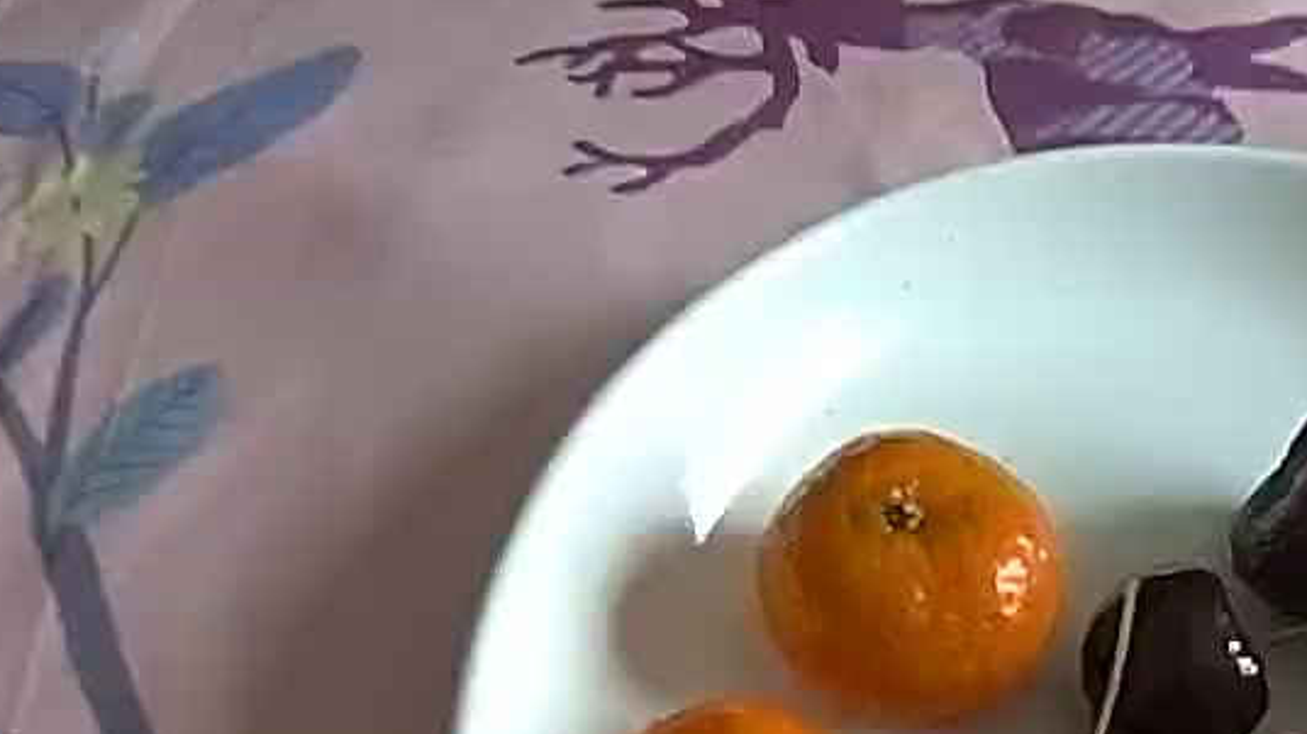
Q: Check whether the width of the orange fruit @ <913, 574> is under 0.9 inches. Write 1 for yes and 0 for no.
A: 0
